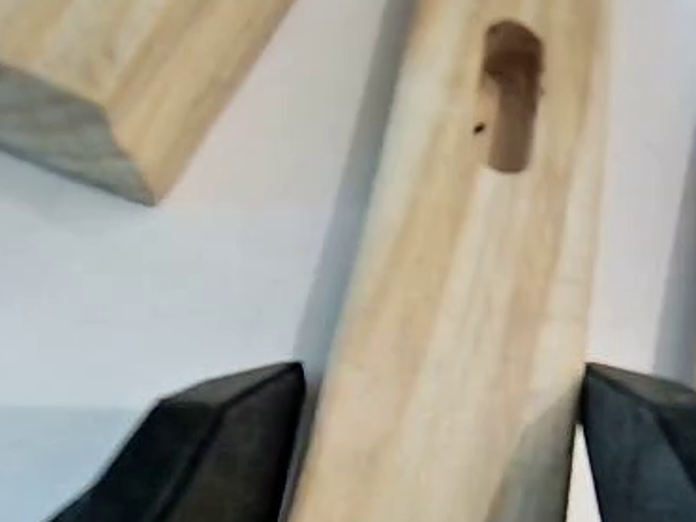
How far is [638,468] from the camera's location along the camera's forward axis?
2.65 inches

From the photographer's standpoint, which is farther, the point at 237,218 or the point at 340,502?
the point at 237,218

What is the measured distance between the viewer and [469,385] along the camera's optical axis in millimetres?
84

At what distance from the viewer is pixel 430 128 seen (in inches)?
3.98

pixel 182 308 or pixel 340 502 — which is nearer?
pixel 340 502

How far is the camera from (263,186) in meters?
0.12

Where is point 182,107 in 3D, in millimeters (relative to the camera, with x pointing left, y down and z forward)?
(28, -25, 108)

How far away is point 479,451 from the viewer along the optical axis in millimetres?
80

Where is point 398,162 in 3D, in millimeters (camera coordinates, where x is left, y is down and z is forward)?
(-9, -16, 99)

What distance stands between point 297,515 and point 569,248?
0.06m

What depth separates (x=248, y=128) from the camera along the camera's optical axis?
0.12 m

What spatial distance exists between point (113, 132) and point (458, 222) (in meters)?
0.05

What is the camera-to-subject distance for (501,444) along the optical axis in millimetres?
81

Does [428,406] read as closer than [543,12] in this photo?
Yes

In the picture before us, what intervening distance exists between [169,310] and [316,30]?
67mm

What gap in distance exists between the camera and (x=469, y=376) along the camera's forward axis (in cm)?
8.5

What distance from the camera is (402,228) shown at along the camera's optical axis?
0.09 metres

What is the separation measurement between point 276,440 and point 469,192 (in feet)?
0.17

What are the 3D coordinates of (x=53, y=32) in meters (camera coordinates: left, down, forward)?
(0.041, -0.031, 0.094)

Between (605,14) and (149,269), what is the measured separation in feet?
0.32

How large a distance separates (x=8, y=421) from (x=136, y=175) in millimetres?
44
